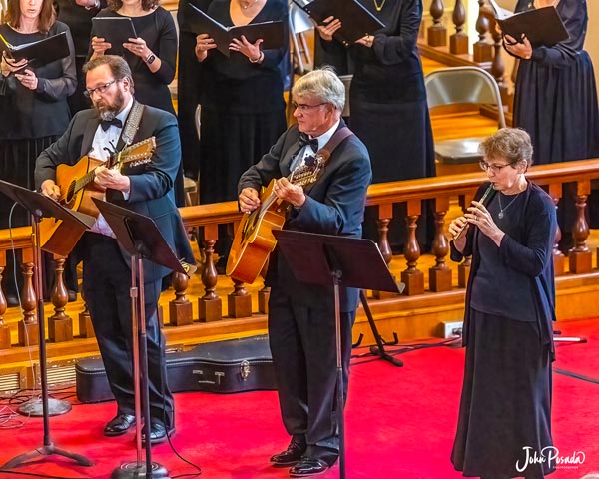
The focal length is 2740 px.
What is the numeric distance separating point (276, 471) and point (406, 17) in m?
4.34

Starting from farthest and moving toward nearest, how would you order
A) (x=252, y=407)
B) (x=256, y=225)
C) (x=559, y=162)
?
1. (x=559, y=162)
2. (x=252, y=407)
3. (x=256, y=225)

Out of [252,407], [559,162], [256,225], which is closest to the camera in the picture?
[256,225]

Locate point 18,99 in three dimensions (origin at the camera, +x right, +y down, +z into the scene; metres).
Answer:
(-1.48, -0.74, 14.48)

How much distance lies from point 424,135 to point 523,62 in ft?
2.38

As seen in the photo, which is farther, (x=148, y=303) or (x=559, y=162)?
(x=559, y=162)

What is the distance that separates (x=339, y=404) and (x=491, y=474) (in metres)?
0.64

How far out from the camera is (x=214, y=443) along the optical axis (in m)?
12.3

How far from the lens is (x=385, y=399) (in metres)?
13.2

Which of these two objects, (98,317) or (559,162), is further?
(559,162)

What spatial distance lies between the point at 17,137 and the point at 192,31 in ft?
3.67

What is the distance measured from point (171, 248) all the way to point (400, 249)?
5.67 m

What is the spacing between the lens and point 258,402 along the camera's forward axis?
13.3m

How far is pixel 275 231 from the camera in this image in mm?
10281

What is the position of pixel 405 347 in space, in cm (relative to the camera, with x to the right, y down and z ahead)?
(57, 58, 1459)

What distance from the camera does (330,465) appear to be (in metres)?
11.6

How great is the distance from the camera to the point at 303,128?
35.7 feet

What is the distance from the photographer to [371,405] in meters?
13.1

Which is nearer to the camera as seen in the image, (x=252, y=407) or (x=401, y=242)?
(x=252, y=407)

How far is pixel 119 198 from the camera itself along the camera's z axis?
38.1 feet

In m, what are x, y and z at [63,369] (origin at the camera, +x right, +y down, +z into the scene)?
(-1.18, 0.65, 13.66)

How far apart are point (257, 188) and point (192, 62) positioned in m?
4.21

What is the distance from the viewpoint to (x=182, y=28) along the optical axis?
15523mm
